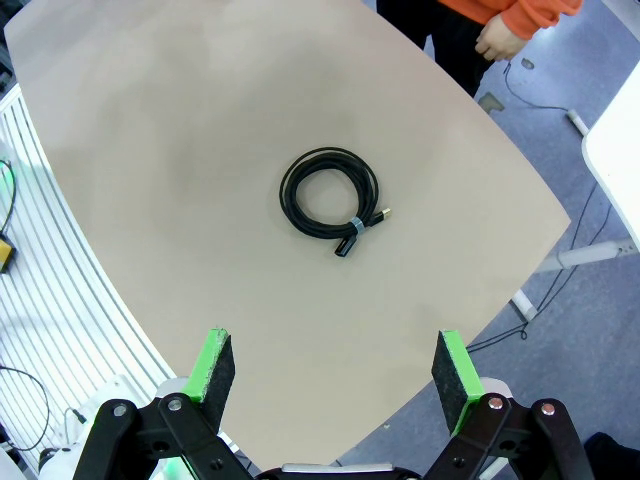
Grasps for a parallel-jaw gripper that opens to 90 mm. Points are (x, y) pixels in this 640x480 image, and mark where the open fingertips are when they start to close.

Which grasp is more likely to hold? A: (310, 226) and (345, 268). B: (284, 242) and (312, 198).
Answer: B

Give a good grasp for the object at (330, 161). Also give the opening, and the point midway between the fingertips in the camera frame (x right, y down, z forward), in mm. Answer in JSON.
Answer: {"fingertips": [[311, 202], [321, 257]], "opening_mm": 73, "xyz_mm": [-7, -25, 468]}

